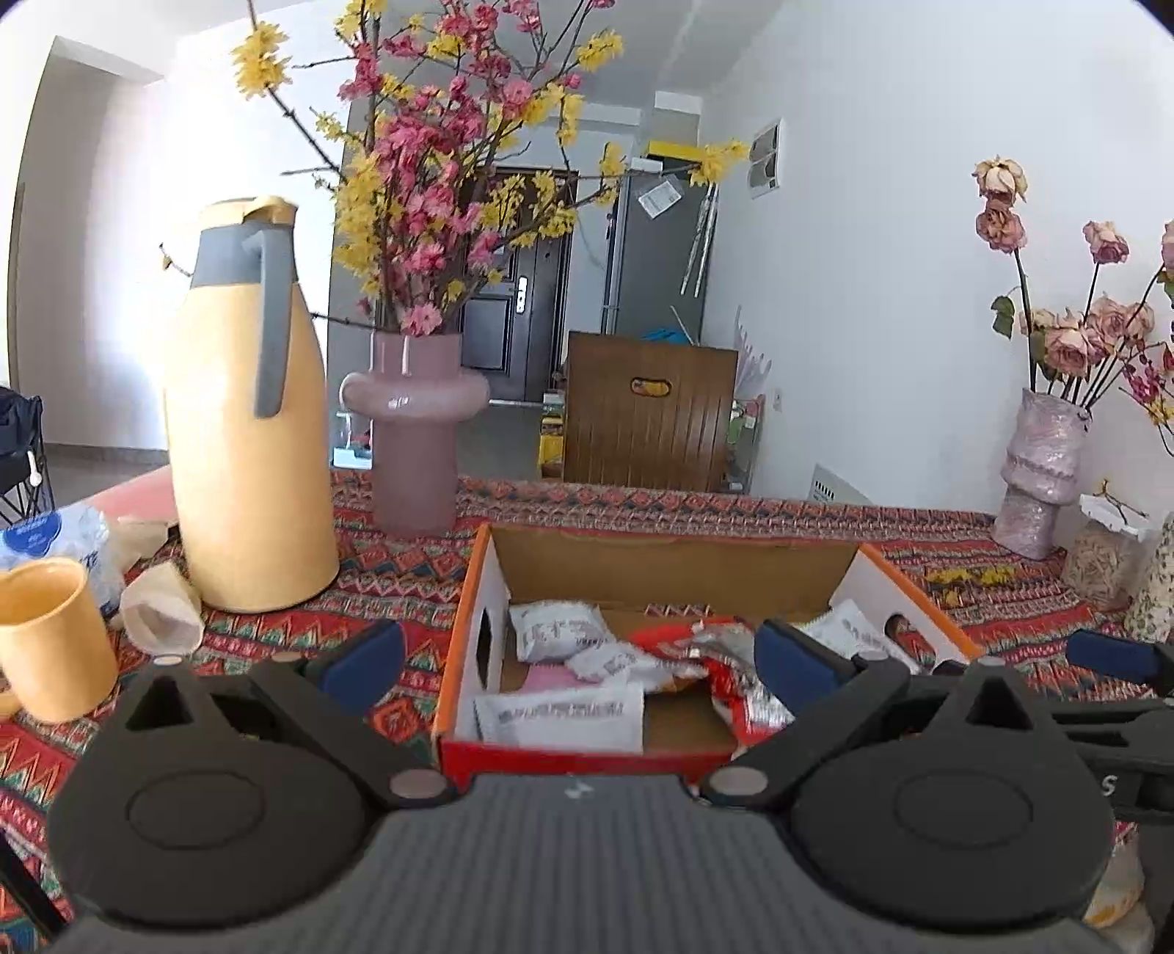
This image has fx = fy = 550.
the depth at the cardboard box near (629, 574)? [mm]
About 430 mm
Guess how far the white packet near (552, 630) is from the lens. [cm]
About 36.0 cm
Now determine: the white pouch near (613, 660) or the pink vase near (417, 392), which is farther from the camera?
The pink vase
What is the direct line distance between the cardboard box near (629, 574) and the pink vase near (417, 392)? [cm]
About 24.7 cm
